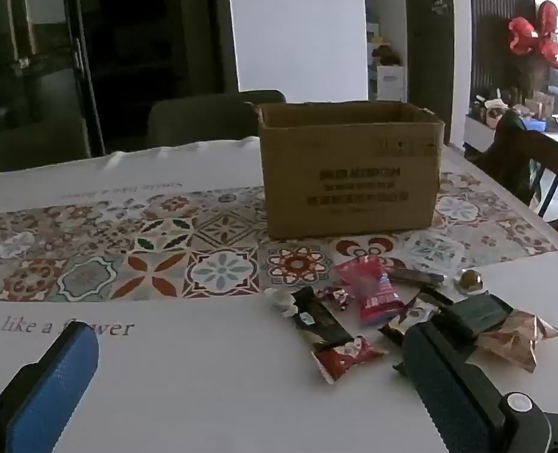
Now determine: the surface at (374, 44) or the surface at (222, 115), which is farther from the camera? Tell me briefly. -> The surface at (374, 44) sits farther back.
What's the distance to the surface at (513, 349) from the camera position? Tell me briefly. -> 10.4in or so.
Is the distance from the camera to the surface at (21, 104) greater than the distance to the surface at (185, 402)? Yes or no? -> Yes
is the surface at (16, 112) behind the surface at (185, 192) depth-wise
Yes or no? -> Yes
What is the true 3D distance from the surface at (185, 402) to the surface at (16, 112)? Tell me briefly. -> Just about 78.3in.
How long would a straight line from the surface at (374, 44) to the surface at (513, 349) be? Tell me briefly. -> 158.7in or so.
